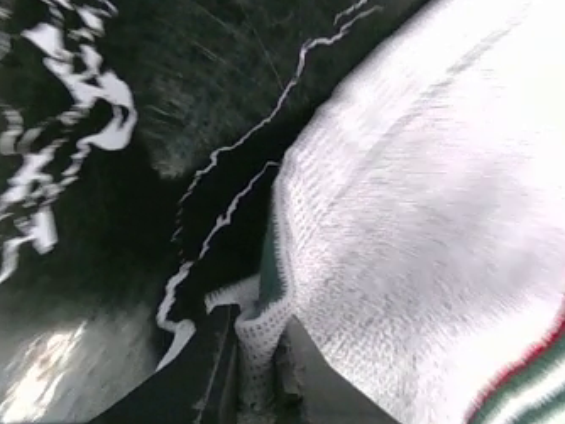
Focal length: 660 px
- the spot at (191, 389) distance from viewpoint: 95 mm
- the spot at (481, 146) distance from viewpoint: 183 mm
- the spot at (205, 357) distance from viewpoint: 112 mm
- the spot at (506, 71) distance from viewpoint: 182 mm
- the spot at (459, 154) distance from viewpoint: 181 mm
